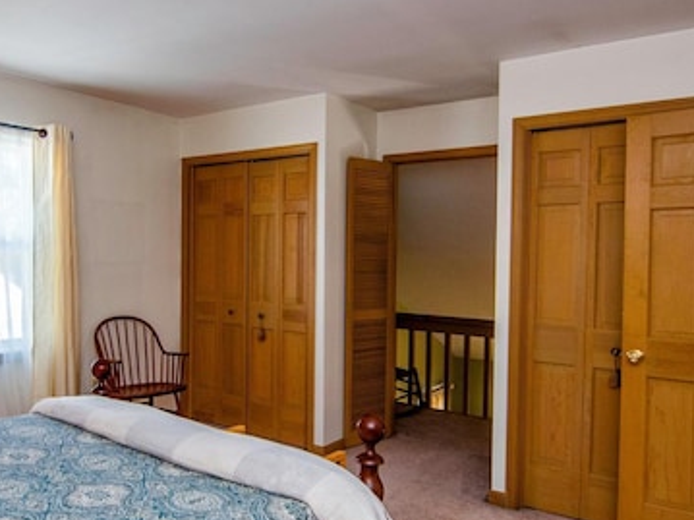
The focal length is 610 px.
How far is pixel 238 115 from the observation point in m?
4.56

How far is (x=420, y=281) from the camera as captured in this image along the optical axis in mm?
6509

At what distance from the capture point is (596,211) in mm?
3265

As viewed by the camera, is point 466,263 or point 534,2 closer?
point 534,2

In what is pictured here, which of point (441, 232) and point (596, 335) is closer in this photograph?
point (596, 335)

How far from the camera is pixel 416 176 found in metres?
6.00

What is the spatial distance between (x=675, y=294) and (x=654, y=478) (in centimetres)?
86

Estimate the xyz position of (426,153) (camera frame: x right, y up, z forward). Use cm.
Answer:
(55, 75, 444)

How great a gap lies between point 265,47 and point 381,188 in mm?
1607

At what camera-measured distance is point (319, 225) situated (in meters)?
4.16

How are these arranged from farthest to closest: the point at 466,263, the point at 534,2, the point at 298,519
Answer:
the point at 466,263
the point at 534,2
the point at 298,519

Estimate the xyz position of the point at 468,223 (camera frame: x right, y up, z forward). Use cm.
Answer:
(116, 35, 607)

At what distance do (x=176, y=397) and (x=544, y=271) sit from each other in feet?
8.59

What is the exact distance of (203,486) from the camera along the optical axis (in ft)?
5.60

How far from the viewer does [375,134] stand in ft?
15.2

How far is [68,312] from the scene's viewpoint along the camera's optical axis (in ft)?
12.6

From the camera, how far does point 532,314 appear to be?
342 cm

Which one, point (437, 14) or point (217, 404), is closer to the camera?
point (437, 14)

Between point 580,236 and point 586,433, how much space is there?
1.03 meters

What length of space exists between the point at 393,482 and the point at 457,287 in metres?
2.89

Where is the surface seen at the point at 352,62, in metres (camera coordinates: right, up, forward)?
(0.02, 1.09, 3.46)

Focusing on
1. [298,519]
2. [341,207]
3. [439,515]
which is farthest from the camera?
[341,207]

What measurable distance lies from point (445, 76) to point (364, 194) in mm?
1016
